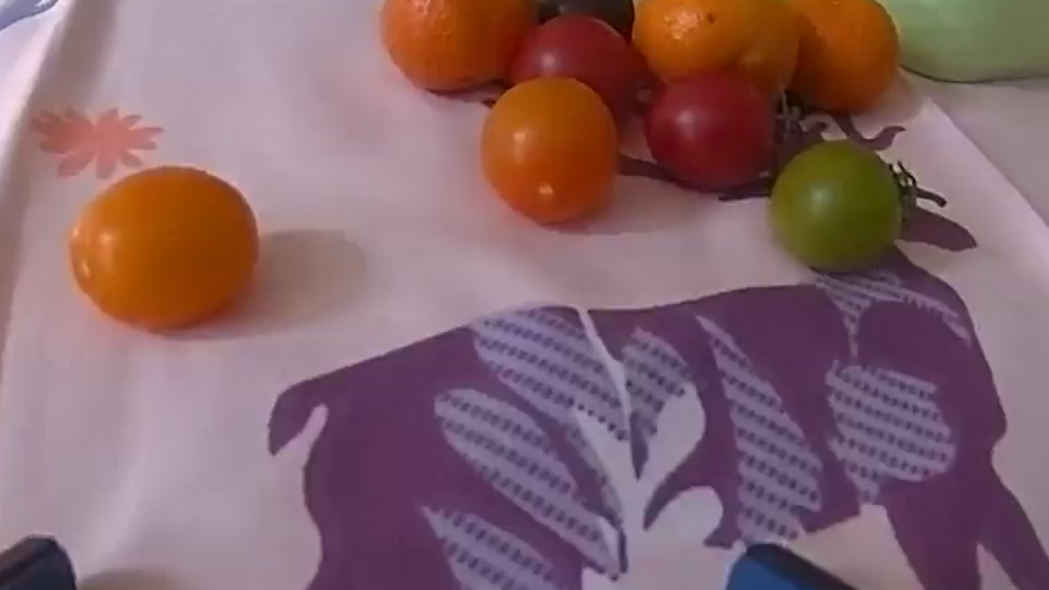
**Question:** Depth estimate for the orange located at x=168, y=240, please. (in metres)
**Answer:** Around 0.177 m.

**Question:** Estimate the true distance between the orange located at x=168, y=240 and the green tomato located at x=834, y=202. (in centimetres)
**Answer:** Around 12.6 cm.

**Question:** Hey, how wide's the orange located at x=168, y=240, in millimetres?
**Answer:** Around 34 mm.

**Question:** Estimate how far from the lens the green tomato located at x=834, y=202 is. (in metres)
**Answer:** Around 0.191 m.

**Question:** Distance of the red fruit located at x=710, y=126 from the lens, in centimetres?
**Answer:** Around 21.2 cm.

